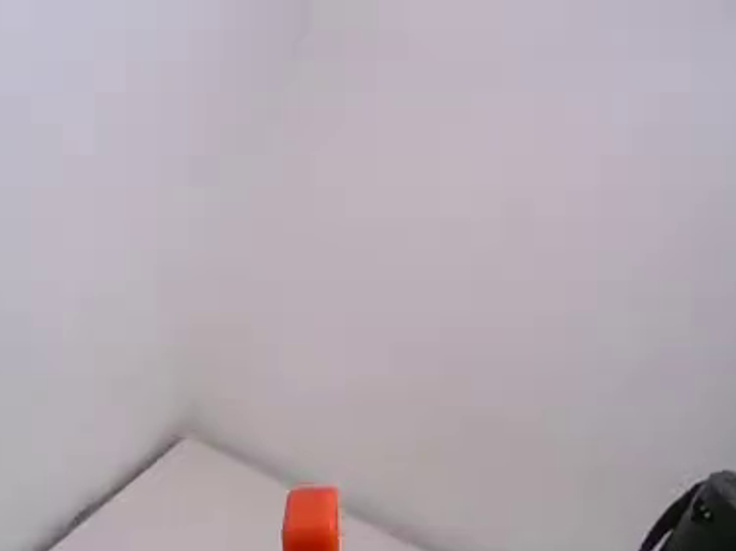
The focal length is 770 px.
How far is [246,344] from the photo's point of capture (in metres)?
1.03

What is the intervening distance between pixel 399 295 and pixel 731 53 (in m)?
0.45

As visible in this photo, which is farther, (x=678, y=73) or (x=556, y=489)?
(x=556, y=489)

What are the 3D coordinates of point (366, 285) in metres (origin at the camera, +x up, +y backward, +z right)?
(-0.014, -0.982, -0.004)

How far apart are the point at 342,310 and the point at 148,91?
42.5 cm

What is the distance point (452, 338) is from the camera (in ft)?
3.17

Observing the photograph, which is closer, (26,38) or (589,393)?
(26,38)

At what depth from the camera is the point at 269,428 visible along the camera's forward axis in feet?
3.43

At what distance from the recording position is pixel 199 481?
0.96 m

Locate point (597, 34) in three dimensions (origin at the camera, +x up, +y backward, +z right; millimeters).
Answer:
(261, -876, 250)

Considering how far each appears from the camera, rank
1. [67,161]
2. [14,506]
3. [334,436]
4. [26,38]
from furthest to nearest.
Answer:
[334,436], [14,506], [67,161], [26,38]

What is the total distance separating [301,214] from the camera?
98.6 cm

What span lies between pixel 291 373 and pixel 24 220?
0.53 metres

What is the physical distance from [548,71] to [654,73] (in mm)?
112

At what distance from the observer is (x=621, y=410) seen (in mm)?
930

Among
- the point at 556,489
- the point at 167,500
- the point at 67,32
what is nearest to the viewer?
the point at 67,32

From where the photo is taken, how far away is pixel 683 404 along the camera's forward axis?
2.995 feet

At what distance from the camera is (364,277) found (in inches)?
38.60

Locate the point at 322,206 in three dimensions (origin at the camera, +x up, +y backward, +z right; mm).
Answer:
(84, -979, -58)

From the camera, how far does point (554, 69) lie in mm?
893

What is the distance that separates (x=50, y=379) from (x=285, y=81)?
0.47m

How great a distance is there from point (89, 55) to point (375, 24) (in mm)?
449

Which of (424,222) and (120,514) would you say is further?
(424,222)
